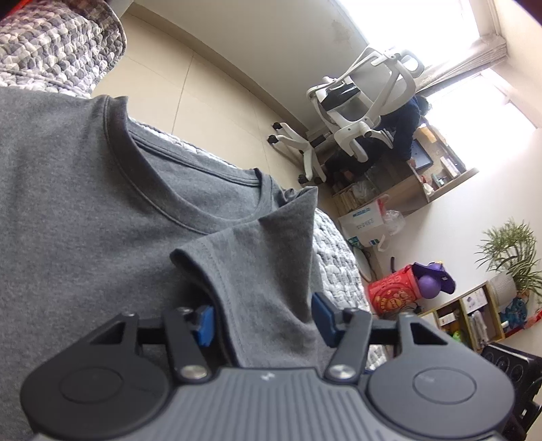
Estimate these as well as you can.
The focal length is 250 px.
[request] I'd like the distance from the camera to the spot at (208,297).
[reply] 13.9 centimeters.
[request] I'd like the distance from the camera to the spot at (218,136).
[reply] 109.3 centimeters.
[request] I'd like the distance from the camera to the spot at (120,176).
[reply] 13.3 centimeters.
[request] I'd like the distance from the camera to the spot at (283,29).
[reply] 137.9 centimeters.
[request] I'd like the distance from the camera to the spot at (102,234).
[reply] 11.3 centimeters.
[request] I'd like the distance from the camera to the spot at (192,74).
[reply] 120.5 centimeters.
